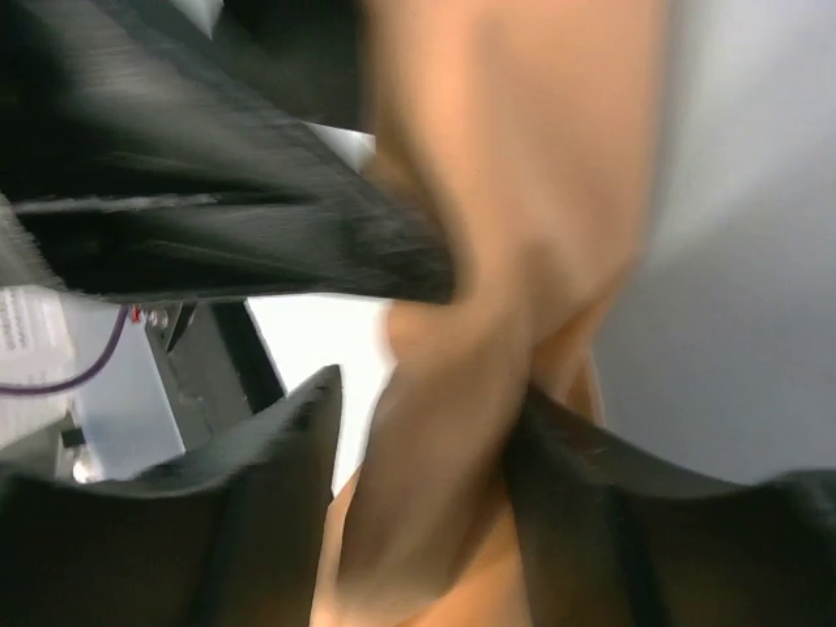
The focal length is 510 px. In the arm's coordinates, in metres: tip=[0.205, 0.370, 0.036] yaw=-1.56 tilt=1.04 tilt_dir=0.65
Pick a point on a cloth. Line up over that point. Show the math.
Cloth: pixel (483, 137)
Spot straight below the gripper: (463, 364)
Gap right in the image ≈ 0.043 m
Gap up in the image ≈ 0.057 m
Image right, in the arm's axes = (cos(yaw), sin(yaw)) = (cos(-1.56), sin(-1.56)) = (0.011, -1.000)
Image up, in the arm's axes = (-sin(yaw), cos(yaw)) = (1.000, 0.011)
Move = gap right × image right + gap up × image up = 0.043 × (0.011, -1.000) + 0.057 × (1.000, 0.011) = (0.057, -0.042) m
New position = tip + move = (0.205, 0.370) + (0.057, -0.042) = (0.262, 0.328) m
Length of the move = √(0.057² + (-0.042)²) = 0.071 m
Lined up before the move (within 0.02 m)? 0.071 ≥ 0.02, so no
